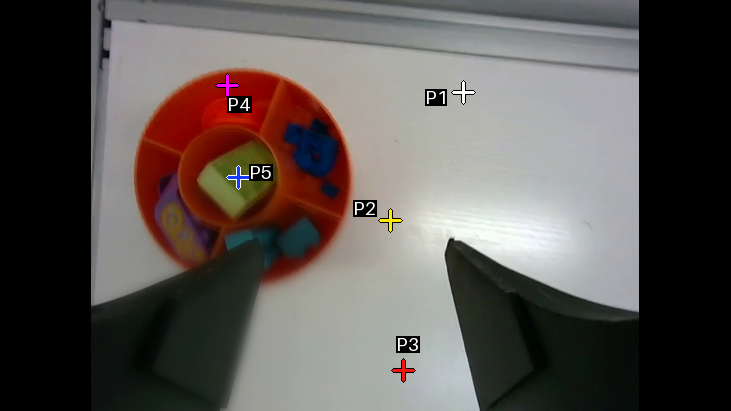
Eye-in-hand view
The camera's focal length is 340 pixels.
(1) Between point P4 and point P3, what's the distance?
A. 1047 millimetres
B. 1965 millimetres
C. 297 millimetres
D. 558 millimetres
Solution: C.
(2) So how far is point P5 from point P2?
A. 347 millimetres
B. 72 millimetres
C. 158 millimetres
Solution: C.
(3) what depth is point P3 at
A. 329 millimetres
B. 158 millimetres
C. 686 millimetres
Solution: A.
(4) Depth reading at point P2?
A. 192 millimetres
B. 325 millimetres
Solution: B.
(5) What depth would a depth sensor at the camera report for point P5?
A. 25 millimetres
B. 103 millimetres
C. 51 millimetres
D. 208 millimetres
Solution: D.
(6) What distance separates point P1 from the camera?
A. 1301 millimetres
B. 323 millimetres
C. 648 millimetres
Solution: B.
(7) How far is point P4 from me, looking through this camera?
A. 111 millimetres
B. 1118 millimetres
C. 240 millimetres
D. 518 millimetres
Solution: C.
